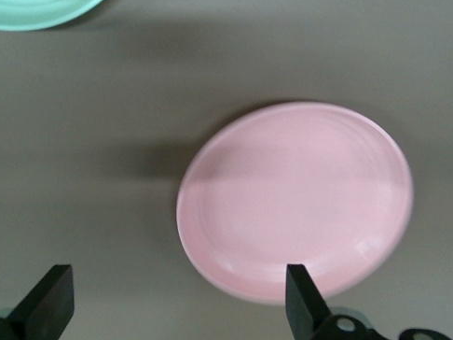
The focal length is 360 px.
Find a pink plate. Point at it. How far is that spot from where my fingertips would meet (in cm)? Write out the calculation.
Where the fingertips would meet: pixel (180, 272), depth ≈ 16.4 cm
Pink plate: pixel (295, 198), depth ≈ 32.3 cm
Ahead = object depth − fingertip depth = 32.3 − 16.4 = 15.9 cm
Right of the fingertips ≈ 9.2 cm
Down from the fingertips ≈ -0.6 cm
Distance = √(ahead² + right² + down²) = √(15.9² + 9.2² + (-0.6)²) = 18.4 cm
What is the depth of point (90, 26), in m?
0.264
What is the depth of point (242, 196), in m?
0.320
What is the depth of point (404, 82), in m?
0.289
